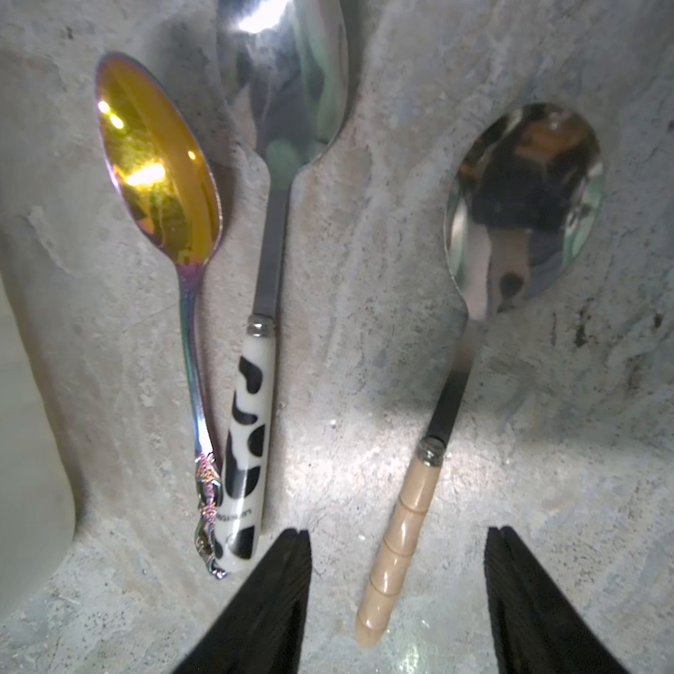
the cow-patterned spoon @ (249, 409) lateral side vs the fingertips - Left
fingertips → the gold spoon @ (159, 168) - 10.9 cm
the cow-patterned spoon @ (249, 409) offset from the fingertips along pointing direction - 3.3 cm
the beige-handled spoon @ (411, 513) approach depth from the fingertips - 2.0 cm
fingers-to-cow-patterned spoon @ (249, 409) vertical offset, tool frame - 1.5 cm up
